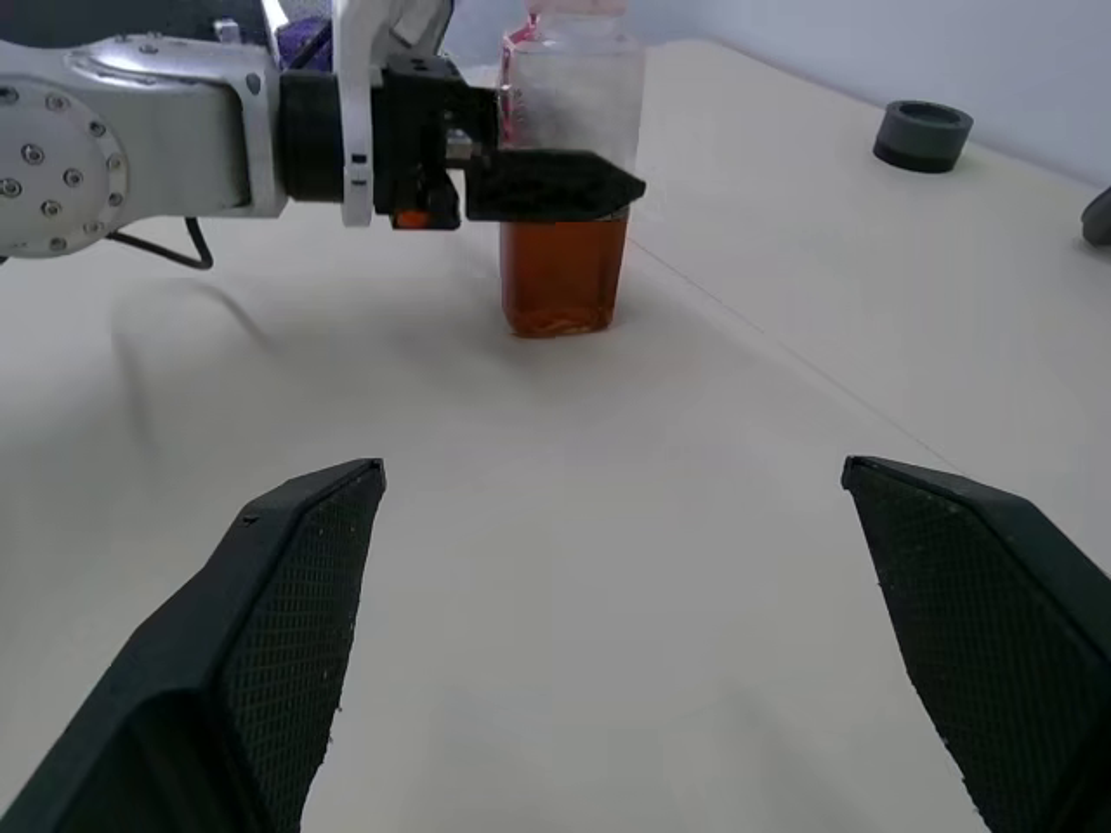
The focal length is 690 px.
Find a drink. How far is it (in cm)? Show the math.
Location: (561, 269)
Opposite edges: (502, 283), (621, 270)
Apparent size = sqrt((621 - 502)**2 + (283 - 270)**2) = 120 px
Physical size ~ 5.8 cm
Distance = focal length * physical size / apparent size = 690 * 5.8 / 120 = 33.4 cm
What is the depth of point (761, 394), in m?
0.311
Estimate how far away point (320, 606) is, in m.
0.077
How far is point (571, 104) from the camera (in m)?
0.280
